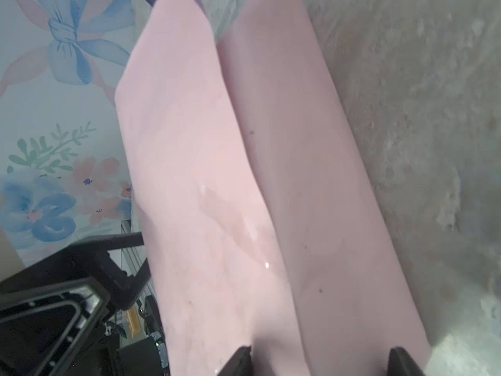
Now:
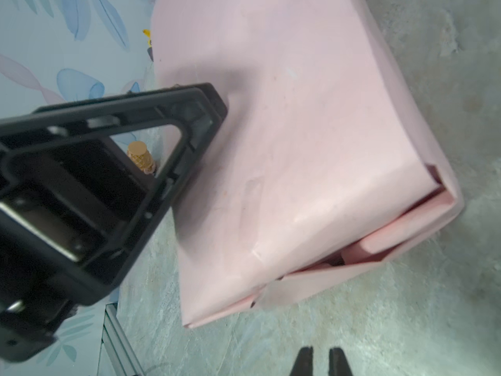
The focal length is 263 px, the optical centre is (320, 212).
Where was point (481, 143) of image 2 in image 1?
[443, 332]
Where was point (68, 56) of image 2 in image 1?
out of view
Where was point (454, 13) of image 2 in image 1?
[464, 182]
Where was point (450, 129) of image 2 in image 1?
[422, 299]
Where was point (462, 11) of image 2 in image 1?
[473, 187]
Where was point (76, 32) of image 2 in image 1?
out of view
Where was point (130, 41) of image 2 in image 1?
out of view
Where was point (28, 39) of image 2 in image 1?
out of view
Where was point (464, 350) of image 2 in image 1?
out of view
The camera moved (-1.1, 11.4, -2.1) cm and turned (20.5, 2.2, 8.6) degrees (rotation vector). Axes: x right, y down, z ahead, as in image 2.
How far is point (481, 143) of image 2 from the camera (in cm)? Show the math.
In image 1: (443, 332)
Lens distortion: small, but non-square pixels can throw off triangulation
Depth by eye ~ 12.2 cm
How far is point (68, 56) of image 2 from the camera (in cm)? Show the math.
In image 1: out of view, so can't triangulate
Depth by eye ~ 43.7 cm
